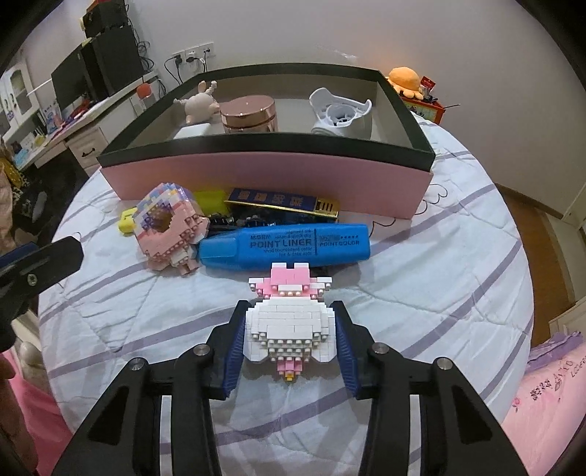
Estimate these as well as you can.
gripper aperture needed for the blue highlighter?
It's about 2.1 cm across.

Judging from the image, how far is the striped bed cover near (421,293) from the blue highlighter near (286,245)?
It comes to 9.0 cm.

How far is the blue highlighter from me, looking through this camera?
Close to 12.6 cm.

